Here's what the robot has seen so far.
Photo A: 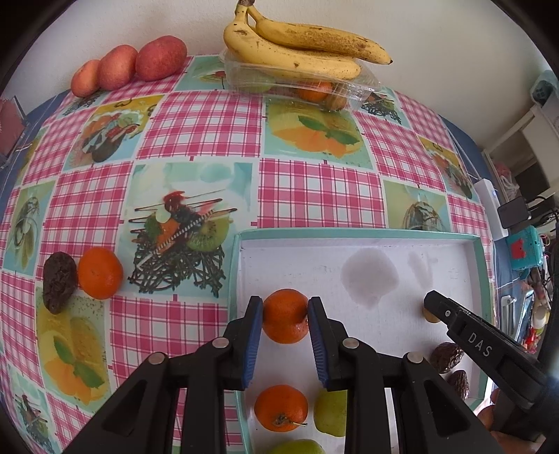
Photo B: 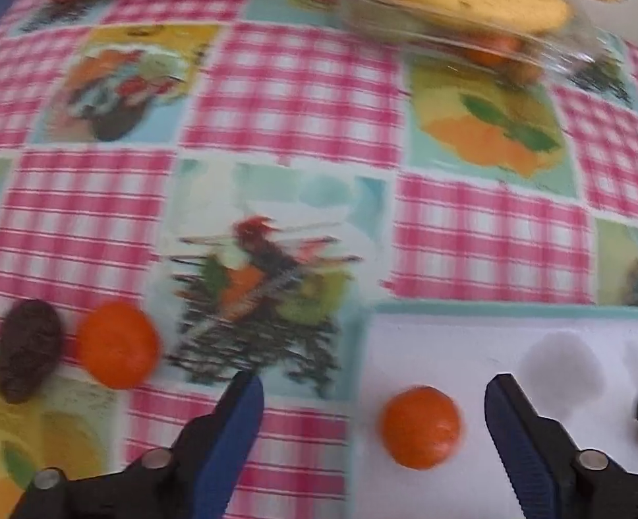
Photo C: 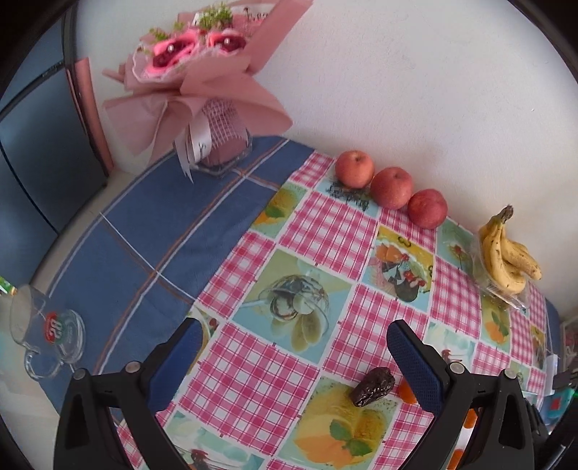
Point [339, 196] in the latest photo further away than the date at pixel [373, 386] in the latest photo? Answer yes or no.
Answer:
yes
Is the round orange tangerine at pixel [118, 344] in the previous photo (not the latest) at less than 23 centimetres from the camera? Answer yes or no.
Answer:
yes
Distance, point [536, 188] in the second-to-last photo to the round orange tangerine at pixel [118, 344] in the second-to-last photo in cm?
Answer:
23.4
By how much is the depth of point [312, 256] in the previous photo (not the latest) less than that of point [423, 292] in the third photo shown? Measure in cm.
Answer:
9.1
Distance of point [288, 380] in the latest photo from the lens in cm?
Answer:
22.0
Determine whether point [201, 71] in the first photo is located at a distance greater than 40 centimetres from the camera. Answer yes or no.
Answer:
no
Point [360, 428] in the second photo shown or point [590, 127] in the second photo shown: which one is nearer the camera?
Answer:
point [360, 428] in the second photo shown
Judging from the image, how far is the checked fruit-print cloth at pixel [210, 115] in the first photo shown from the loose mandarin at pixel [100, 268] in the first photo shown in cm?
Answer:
17.9
